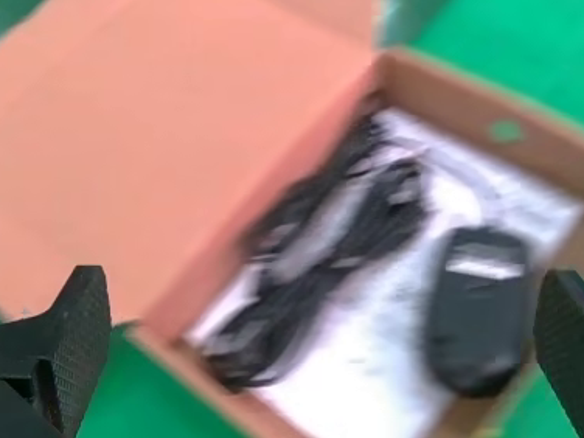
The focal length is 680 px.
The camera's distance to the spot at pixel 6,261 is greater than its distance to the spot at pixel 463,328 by 0.07 meters.
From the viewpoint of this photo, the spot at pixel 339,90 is 0.43 meters away.
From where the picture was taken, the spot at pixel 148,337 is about 0.39 meters away.
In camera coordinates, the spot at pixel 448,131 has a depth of 0.43 meters.
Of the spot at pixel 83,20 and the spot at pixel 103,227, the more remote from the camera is the spot at pixel 83,20.
